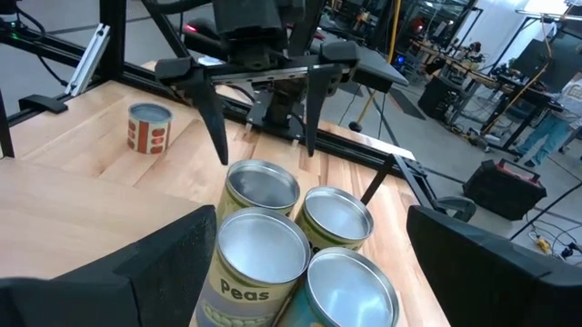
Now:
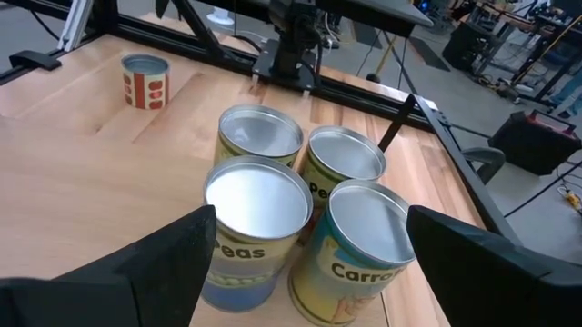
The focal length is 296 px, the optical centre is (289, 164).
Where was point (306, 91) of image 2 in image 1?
[296, 140]
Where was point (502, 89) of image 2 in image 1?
[473, 138]
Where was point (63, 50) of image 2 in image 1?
[69, 94]
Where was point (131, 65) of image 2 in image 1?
[137, 113]
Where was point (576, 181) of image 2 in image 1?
[545, 226]
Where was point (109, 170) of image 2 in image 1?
[115, 213]
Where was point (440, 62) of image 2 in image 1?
[416, 111]
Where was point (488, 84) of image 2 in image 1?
[460, 132]
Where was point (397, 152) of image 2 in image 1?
[379, 199]
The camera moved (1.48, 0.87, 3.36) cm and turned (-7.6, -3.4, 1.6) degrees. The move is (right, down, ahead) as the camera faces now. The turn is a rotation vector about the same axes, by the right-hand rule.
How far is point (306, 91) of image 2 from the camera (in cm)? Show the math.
Match in image 1: (296, 140)
Lens distortion: small
Corrected for the turn = (296, 140) rotated by (7.6, 3.4, -1.6) degrees = (313, 99)
Parallax in y = 99 - 91 = 8 px, too small to triangulate
Depth by eye ~ 58.4 cm
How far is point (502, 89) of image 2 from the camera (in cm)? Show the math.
Match in image 1: (473, 138)
Lens distortion: small
Corrected for the turn = (473, 138) rotated by (7.6, 3.4, -1.6) degrees = (501, 90)
Parallax in x = 501 - 502 = -1 px, too small to triangulate
Depth by eye ~ 338.1 cm
